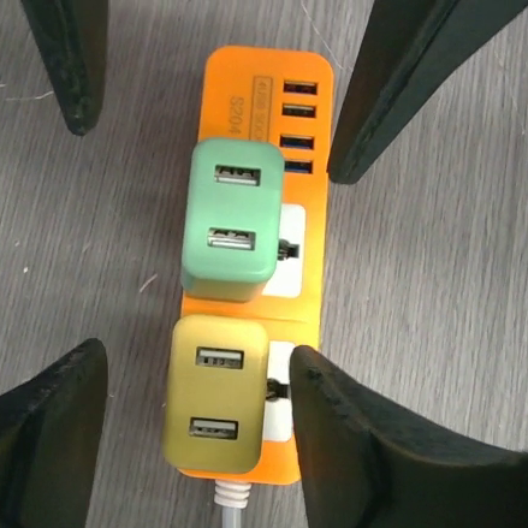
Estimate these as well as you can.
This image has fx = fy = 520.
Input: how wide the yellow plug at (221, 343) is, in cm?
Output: That'd be about 2.5 centimetres.
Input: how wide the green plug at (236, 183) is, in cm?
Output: That'd be about 2.5 centimetres.
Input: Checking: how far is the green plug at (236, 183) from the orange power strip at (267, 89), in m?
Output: Straight line: 0.071 metres.
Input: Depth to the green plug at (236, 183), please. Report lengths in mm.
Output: 140 millimetres.
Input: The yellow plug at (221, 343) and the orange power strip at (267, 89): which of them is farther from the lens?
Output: The orange power strip is farther.
